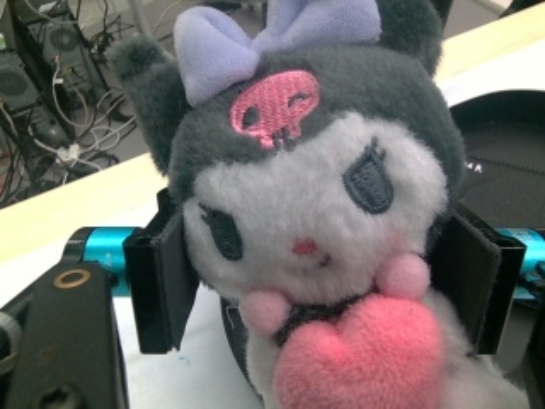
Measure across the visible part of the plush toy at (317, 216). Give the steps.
Physical size ≈ 6.1 cm
Opposite edges: (187, 246), (456, 185)
Apparent size = √((456 - 187)² + (246 - 185)²) = 276 px
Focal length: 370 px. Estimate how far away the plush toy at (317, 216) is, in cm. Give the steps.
Distance = focal length × physical size / apparent size = 370 × 6.1 / 276 = 8.2 cm
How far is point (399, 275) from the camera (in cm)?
7.5
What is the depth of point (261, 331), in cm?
7.9
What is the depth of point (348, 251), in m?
0.074
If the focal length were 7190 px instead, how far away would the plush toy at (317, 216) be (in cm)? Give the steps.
Distance = focal length × physical size / apparent size = 7190 × 6.1 / 276 = 158.9 cm
